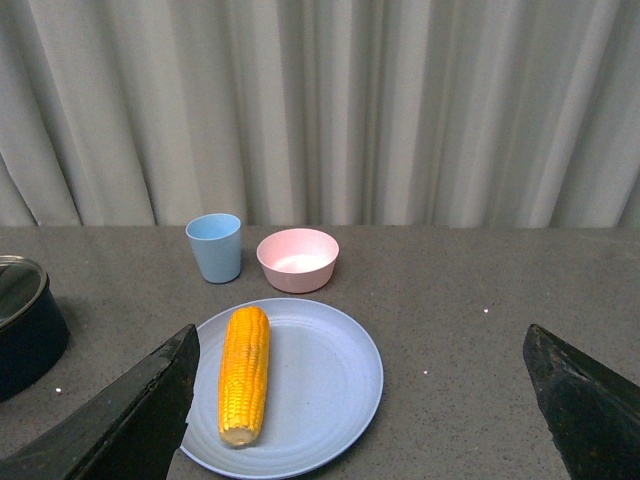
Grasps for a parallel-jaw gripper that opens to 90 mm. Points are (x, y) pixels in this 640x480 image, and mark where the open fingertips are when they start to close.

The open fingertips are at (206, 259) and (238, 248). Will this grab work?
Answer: No

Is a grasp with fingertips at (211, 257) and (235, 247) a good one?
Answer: No

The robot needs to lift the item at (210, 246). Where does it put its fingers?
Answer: [[193, 262], [247, 241]]

